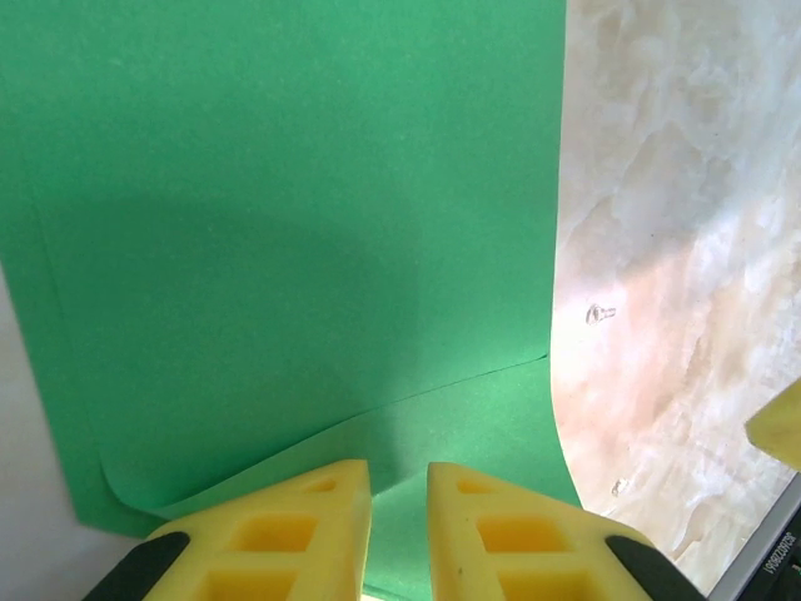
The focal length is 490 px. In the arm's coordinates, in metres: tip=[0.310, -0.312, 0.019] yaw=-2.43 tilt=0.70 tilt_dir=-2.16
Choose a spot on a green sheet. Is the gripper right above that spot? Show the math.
Green sheet: at (279, 209)
Spot straight below the gripper: (379, 471)
Offset right in the image ≈ -0.017 m
Offset up in the image ≈ 0.052 m
Image right, in the arm's axes = (cos(yaw), sin(yaw)) = (cos(-2.43), sin(-2.43)) = (-0.757, -0.653)
Image up, in the arm's axes = (-sin(yaw), cos(yaw)) = (0.653, -0.757)
Move = offset right · image right + offset up · image up = -0.017 · (-0.757, -0.653) + 0.052 · (0.653, -0.757) = (0.047, -0.028) m
New position = tip + move = (0.310, -0.312) + (0.047, -0.028) = (0.357, -0.340) m
Distance to move = √(0.047² + (-0.028)²) = 0.055 m
Lined up (within 0.02 m)? 0.055 ≥ 0.02, so no
